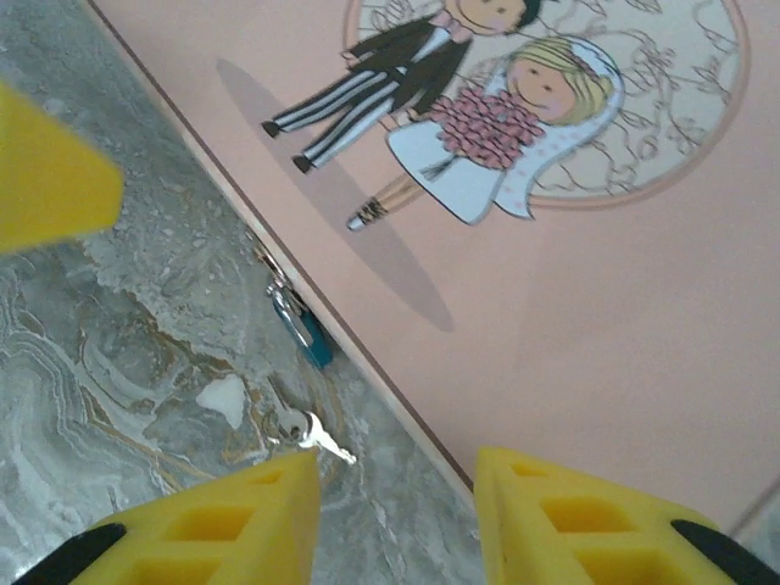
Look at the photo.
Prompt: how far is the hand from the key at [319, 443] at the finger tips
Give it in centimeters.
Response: Around 10.1 centimeters

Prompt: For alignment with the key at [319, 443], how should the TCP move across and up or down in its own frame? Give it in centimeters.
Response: Left by 2.9 centimeters / down by 6.1 centimeters

